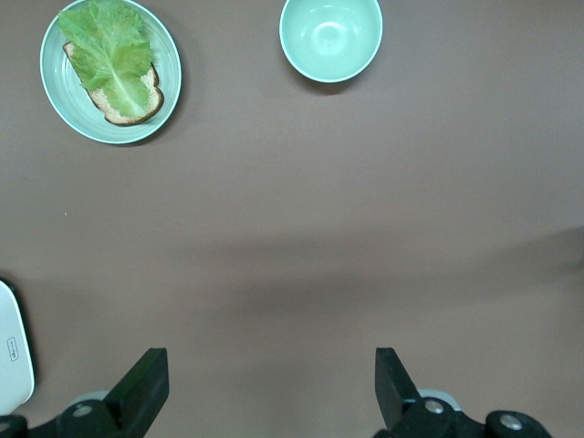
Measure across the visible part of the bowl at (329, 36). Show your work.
Actual span ≈ 13.3 cm
Edge pixels: (281, 41), (380, 41)
Span in the image = 380 − 281 = 99 px
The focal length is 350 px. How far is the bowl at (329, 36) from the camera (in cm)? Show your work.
Distance from the camera = focal length × actual span / span in the image = 350 × 13.3 / 99 = 47.0 cm
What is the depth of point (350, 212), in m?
0.55
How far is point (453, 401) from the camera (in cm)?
60.4
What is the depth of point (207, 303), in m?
0.58
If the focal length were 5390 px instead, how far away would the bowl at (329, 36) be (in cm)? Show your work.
Distance from the camera = focal length × actual span / span in the image = 5390 × 13.3 / 99 = 724.1 cm
